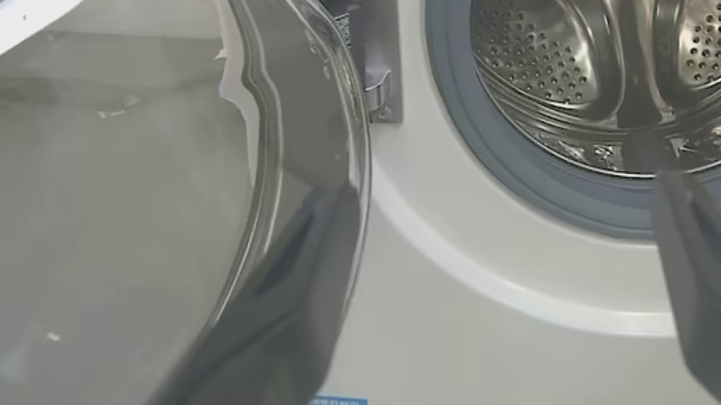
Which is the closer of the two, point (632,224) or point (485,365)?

point (632,224)

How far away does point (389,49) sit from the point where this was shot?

44.5 centimetres

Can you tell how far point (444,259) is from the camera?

52.3 centimetres

